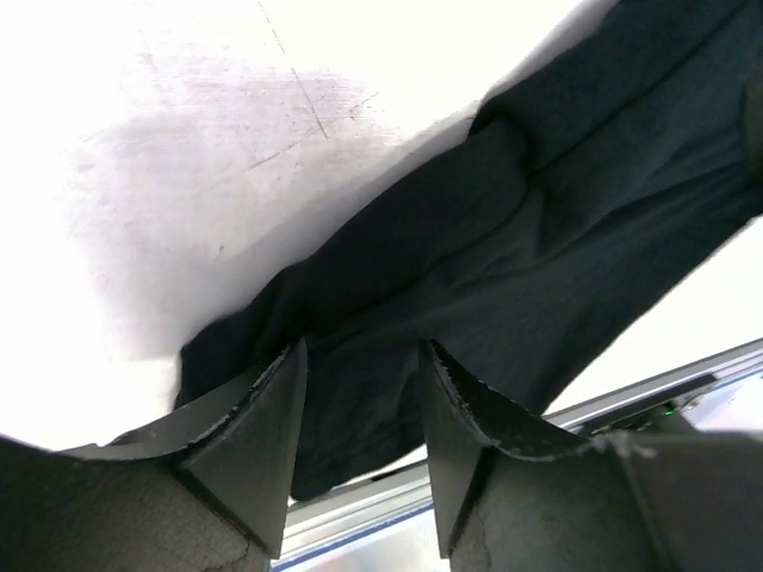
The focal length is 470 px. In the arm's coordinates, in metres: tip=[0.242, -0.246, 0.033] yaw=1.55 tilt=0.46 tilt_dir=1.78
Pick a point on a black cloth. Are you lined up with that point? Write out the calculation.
Black cloth: at (597, 179)
Spot straight below the gripper: (356, 333)
Error right in the image ≈ 0.076 m
Error up in the image ≈ 0.043 m
Image right, in the arm's axes = (cos(yaw), sin(yaw)) = (cos(1.55), sin(1.55)) = (0.021, 1.000)
Image up, in the arm's axes = (-sin(yaw), cos(yaw)) = (-1.000, 0.021)
Move = error right × image right + error up × image up = 0.076 × (0.021, 1.000) + 0.043 × (-1.000, 0.021) = (-0.041, 0.077) m
Goal = tip + move = (0.242, -0.246) + (-0.041, 0.077) = (0.201, -0.169) m
Length of the move = √((-0.041)² + 0.077²) = 0.087 m
Lined up (within 0.02 m)? 0.087 ≥ 0.02, so no
